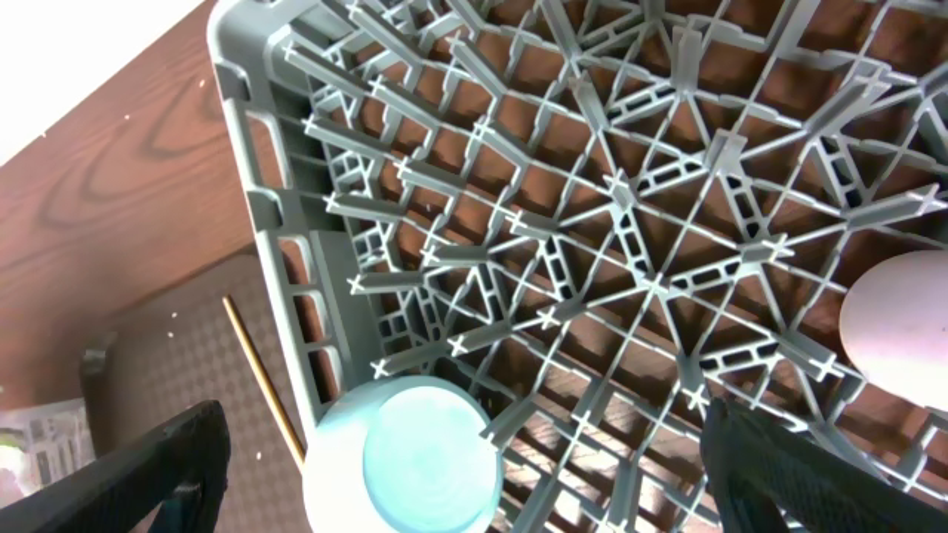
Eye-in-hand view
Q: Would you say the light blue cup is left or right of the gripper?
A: Left
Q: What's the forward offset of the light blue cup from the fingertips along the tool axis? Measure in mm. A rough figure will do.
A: 114 mm
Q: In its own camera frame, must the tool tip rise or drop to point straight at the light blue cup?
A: Down
